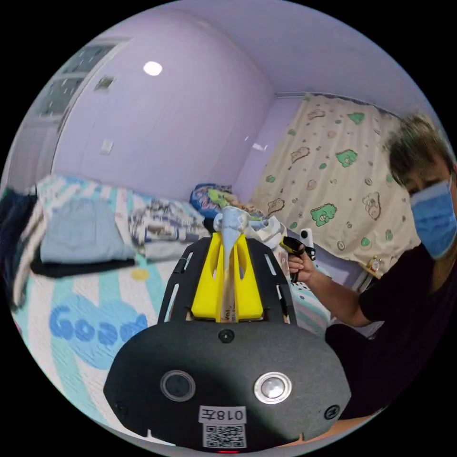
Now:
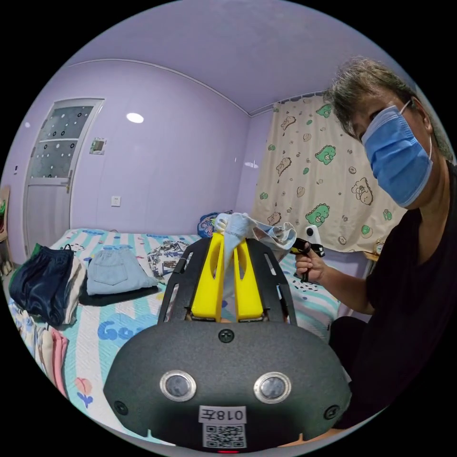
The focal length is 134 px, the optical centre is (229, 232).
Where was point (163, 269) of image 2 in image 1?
[146, 236]
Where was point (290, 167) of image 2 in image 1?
[306, 158]
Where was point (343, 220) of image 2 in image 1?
[347, 226]
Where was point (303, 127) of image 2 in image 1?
[330, 124]
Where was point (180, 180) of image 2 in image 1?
[184, 139]
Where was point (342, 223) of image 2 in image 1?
[345, 229]
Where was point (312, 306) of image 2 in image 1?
[309, 306]
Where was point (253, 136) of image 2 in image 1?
[274, 117]
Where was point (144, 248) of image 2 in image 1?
[126, 205]
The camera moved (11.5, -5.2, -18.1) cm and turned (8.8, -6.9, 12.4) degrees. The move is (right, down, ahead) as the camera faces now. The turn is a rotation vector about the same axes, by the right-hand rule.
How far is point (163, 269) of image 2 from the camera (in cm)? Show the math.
Same point in image 1: (146, 236)
Lens distortion: too large to triangulate
Depth ≈ 68.7 cm
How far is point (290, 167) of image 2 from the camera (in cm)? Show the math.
Same point in image 1: (306, 158)
Lens distortion: too large to triangulate
Depth ≈ 158.4 cm
